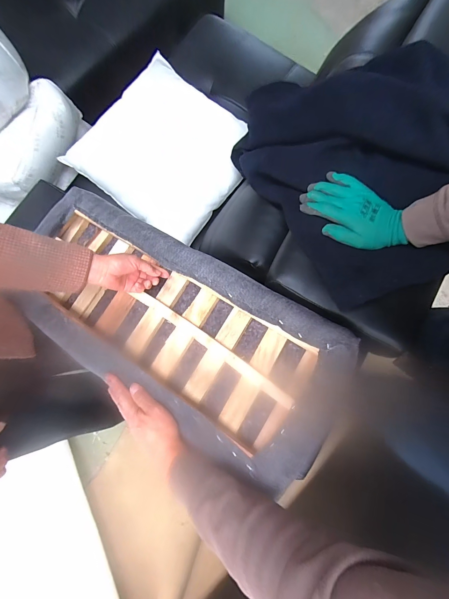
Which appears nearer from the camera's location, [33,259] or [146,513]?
[33,259]

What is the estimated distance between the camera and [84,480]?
1164mm

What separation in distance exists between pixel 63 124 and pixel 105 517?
1.50 metres

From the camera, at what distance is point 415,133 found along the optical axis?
483 millimetres

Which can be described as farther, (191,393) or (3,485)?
(3,485)

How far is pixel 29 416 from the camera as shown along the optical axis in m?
0.69

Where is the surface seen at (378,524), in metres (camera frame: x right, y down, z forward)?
(0.281, 0.411, 0.501)

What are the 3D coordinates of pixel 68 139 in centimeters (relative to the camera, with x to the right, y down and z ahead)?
(-51.8, -53.2, 91.3)

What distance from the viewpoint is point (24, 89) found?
838mm

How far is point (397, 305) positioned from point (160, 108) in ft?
2.89

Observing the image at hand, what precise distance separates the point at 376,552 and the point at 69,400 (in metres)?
0.81

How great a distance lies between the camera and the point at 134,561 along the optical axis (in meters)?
1.12

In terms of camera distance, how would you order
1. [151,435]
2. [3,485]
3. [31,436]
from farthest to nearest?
[3,485] → [31,436] → [151,435]

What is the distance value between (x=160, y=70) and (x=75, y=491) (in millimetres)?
2145

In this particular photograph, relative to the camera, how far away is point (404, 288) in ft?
1.79

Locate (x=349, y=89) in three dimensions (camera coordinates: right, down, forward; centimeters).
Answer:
(23.0, -38.8, 50.7)

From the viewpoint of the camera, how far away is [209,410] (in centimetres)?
51.9

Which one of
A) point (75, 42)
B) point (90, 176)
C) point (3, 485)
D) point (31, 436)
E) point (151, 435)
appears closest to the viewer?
point (151, 435)

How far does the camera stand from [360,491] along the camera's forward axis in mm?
547

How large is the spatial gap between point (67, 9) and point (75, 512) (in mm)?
2442

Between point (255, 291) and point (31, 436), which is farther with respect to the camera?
point (31, 436)

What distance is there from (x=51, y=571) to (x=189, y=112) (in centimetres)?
213.0

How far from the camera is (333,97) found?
0.52 meters
